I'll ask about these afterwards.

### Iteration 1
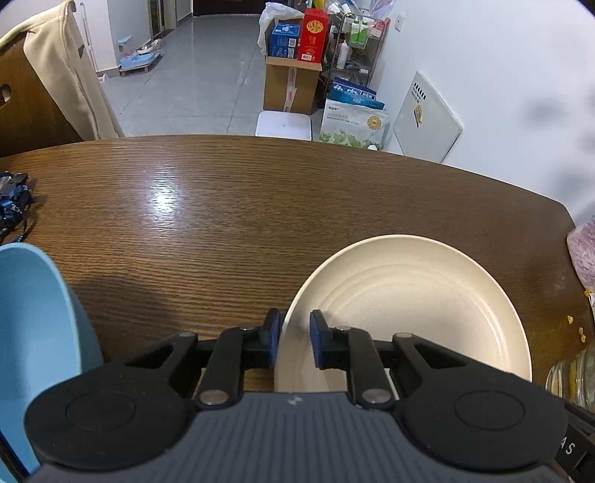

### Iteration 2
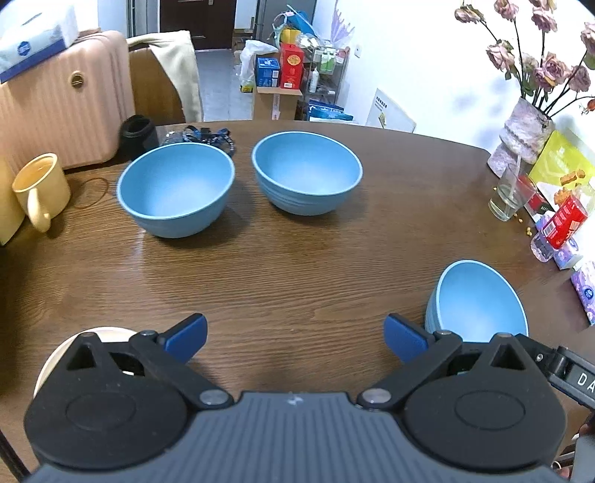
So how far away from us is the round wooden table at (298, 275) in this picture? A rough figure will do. 334 millimetres
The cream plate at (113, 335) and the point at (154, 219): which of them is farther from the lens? the point at (154, 219)
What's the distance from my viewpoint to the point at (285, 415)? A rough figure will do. 53 millimetres
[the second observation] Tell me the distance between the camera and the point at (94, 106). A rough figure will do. 309 millimetres
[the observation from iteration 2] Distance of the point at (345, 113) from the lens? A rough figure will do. 1807 millimetres
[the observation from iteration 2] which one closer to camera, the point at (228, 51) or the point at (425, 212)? the point at (425, 212)
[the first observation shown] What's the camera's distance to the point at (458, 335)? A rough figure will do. 181 millimetres
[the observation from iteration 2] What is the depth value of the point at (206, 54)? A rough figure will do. 3364 millimetres
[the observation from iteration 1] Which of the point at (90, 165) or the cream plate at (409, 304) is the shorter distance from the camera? the cream plate at (409, 304)
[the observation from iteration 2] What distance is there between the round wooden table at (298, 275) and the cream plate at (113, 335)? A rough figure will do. 221 millimetres
